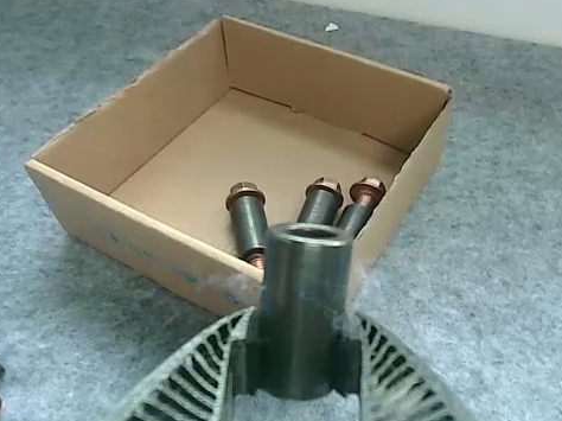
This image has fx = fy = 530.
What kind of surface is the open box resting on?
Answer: A grey, felt-like surface
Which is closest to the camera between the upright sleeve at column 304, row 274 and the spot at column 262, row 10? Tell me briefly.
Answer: The closer one is the upright sleeve at column 304, row 274.
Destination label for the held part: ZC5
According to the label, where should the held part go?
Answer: ZC5
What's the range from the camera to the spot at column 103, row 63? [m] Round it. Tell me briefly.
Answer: It's about 0.40 metres away.
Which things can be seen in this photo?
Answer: Cardboard box, copper-coloured bolts, dark sleeves, ribbed gripper fingers
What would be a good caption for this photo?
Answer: A gripper holds a dark metal sleeve in front of an open cardboard box containing bolts and sleeves.
